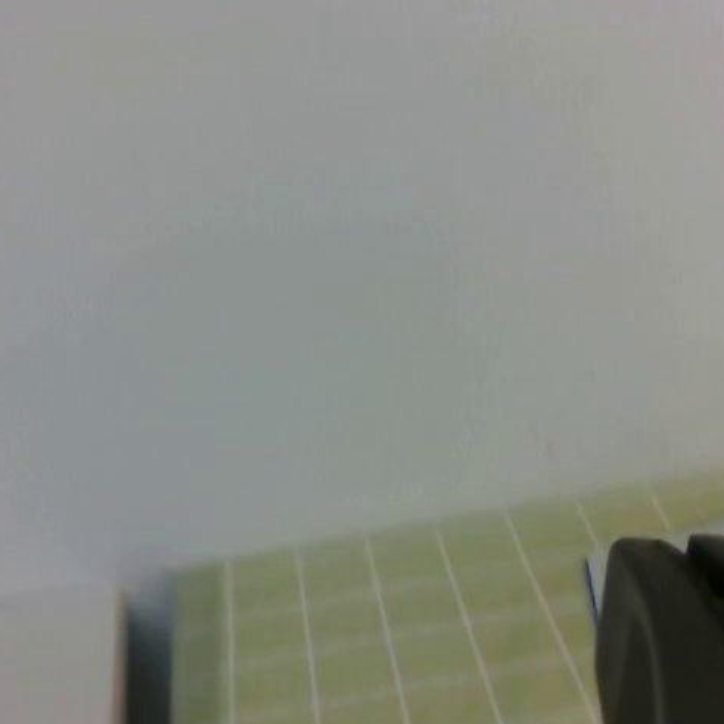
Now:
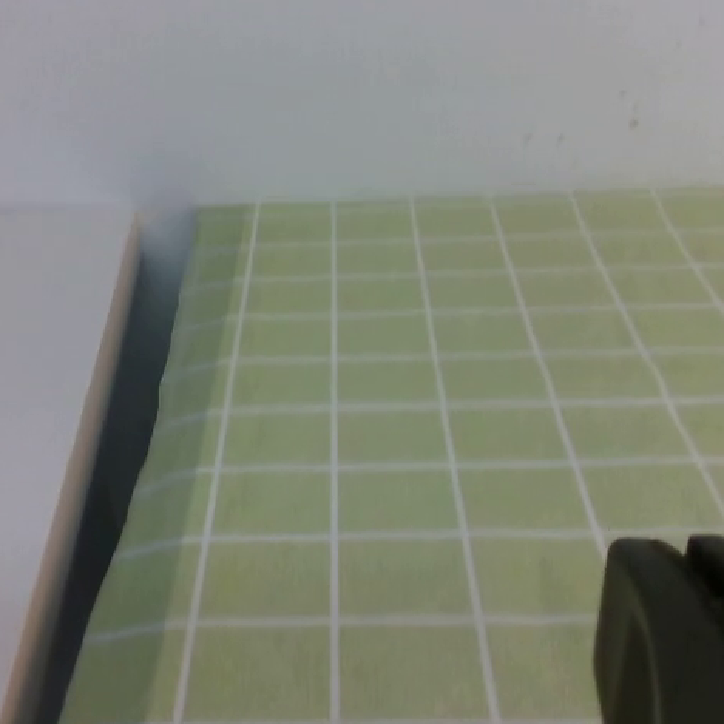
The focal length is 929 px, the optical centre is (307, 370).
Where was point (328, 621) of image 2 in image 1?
out of view
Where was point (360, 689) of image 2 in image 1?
out of view
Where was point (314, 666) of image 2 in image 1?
out of view
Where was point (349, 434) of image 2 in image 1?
out of view
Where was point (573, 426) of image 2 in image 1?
out of view
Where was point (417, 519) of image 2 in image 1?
out of view
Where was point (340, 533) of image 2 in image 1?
out of view
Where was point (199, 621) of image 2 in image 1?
out of view
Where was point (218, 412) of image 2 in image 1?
out of view
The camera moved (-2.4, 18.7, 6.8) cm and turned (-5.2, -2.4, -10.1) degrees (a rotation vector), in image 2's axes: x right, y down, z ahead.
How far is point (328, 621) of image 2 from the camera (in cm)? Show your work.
In image 1: out of view, so can't triangulate
Depth ≈ 34.4 cm
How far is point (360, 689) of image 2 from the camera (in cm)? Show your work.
In image 1: out of view, so can't triangulate
Depth ≈ 32.0 cm
